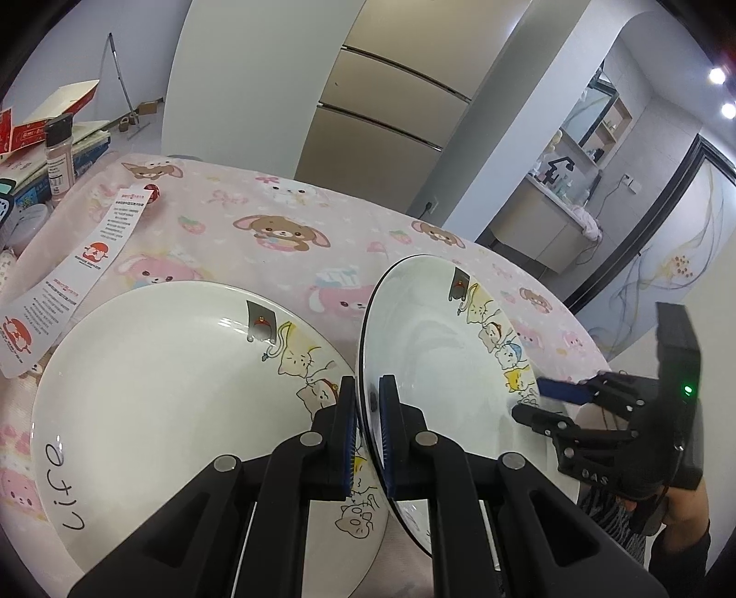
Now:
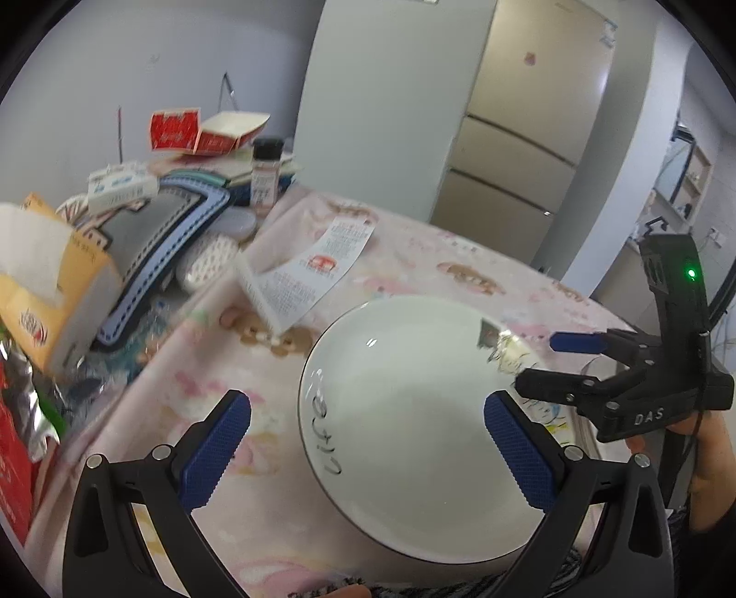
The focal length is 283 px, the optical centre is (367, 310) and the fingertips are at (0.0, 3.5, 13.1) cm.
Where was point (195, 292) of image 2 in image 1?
out of view
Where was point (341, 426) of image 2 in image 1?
[82, 470]
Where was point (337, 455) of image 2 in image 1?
[78, 508]
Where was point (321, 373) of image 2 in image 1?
[52, 414]
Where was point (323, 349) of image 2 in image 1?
[51, 381]
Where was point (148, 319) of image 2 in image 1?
out of view
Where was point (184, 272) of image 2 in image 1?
out of view
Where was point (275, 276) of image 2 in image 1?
[45, 285]
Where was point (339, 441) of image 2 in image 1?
[80, 490]
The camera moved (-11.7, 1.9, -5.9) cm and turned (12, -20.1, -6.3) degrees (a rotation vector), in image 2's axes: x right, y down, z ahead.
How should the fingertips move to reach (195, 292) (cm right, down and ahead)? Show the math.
Match in image 1: out of view, so can't triangulate
Estimated depth ≈ 20.0 cm
Right of the camera ≈ -14.1 cm
Down from the camera ≈ -1.5 cm
From the fingertips = (right, down, depth) - fingertips = (-14.1, -1.5, 20.0) - (0.0, 3.5, 13.1) = (-14.1, -5.0, 6.9) cm
If I closed now, would that point be between the fingertips? no
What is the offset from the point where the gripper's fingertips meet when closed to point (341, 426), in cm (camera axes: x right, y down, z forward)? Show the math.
Match in image 1: (82, 470)
Lens distortion: too large to triangulate
Estimated depth ≈ 16.7 cm
Right of the camera ≈ -1.6 cm
Down from the camera ≈ 7.3 cm
From the fingertips = (right, down, depth) - fingertips = (-1.6, 7.3, 16.7) - (0.0, 3.5, 13.1) = (-1.6, 3.8, 3.6) cm
If I closed now, would that point be between the fingertips? no
